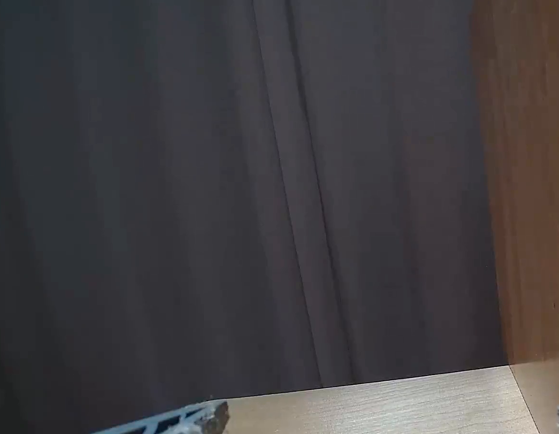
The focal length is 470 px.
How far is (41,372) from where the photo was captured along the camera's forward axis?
52.80 inches

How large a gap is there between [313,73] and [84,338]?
89.1 cm

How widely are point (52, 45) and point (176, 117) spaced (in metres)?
0.39

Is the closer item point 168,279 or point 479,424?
point 479,424

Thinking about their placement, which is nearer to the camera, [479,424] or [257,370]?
[479,424]

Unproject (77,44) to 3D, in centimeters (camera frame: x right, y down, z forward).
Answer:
(-49.5, -41.6, 120.7)

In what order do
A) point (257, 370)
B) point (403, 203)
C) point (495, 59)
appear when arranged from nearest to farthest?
point (495, 59) → point (403, 203) → point (257, 370)

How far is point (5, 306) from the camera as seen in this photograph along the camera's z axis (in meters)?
1.35

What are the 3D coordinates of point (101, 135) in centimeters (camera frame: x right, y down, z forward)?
(-42.9, -19.7, 120.9)

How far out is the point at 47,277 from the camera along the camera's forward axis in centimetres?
129.5

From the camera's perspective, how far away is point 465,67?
97.5 cm

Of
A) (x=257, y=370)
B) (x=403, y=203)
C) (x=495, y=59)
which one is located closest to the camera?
(x=495, y=59)

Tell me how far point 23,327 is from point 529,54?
1436mm

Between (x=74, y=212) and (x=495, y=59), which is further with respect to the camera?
(x=74, y=212)

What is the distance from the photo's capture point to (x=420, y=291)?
103.4 centimetres

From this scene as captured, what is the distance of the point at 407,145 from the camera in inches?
40.08

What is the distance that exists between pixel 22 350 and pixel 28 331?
71 millimetres

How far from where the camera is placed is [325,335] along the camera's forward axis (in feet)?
3.61

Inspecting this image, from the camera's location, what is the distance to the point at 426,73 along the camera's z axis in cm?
99.8

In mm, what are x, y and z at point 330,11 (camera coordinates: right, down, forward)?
(99, -452, 1045)

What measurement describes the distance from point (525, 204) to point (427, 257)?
0.73m

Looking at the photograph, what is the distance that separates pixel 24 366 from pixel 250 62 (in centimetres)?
103.8

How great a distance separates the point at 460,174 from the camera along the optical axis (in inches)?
39.05
